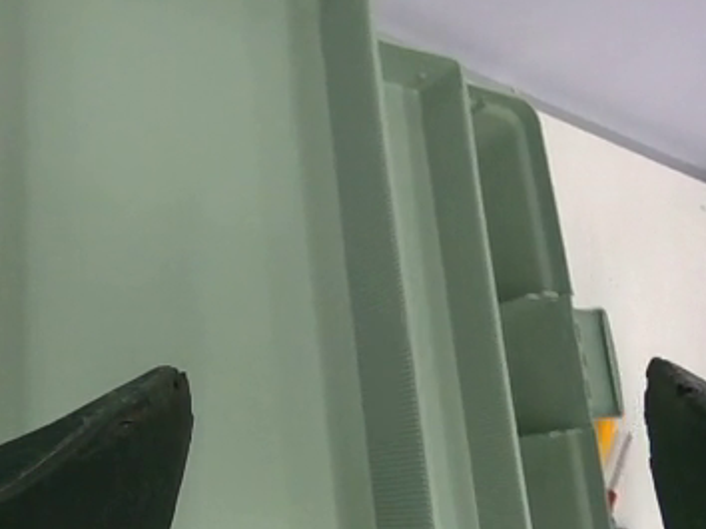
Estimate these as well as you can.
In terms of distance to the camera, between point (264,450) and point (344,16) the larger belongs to point (344,16).
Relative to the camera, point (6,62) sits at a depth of 305 mm.
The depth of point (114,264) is 307 mm.
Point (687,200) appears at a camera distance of 931 mm.
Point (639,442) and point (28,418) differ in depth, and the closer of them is point (28,418).
